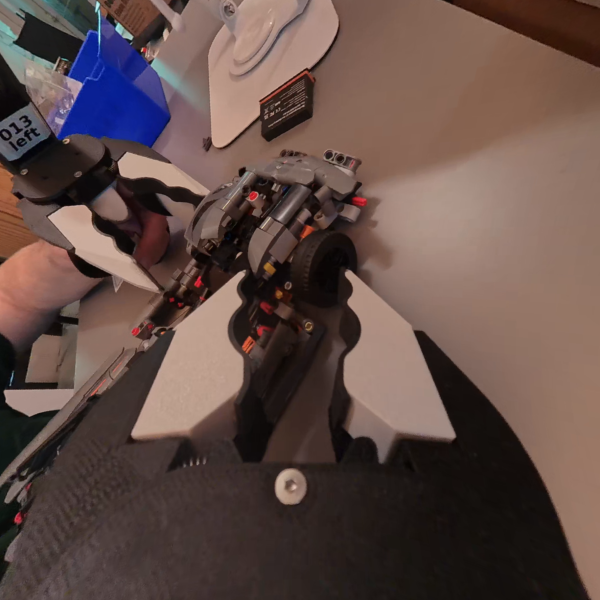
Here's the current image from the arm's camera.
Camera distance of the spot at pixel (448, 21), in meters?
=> ~0.177 meters
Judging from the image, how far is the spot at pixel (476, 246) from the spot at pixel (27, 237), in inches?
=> ~36.7 inches
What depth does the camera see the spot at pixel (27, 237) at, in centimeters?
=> ~65.9 centimeters
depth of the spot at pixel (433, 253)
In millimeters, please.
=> ~149 millimeters
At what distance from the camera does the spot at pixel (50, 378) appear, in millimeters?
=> ~2248 millimeters
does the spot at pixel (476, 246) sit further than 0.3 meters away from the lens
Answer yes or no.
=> No
